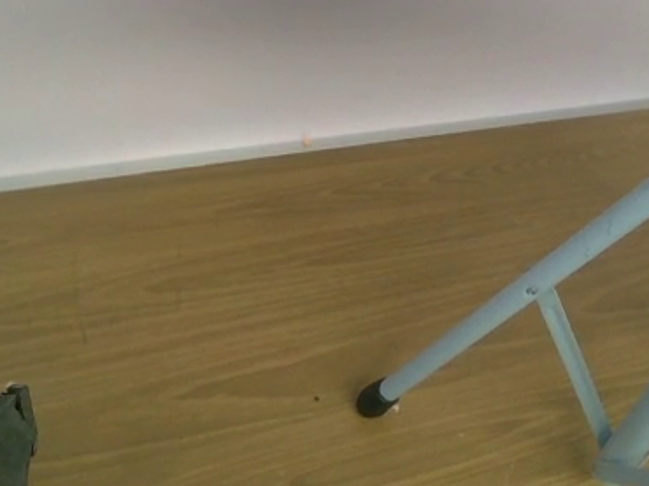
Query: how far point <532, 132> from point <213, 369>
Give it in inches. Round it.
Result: Approximately 16 inches.
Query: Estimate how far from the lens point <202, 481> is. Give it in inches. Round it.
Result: 16 inches from the camera.
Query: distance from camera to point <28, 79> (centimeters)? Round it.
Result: 52 centimeters from the camera.
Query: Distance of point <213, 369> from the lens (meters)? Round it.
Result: Looks like 0.45 meters.
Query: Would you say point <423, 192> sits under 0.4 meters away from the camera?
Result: no
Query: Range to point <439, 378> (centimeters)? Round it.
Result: Maybe 47 centimeters.
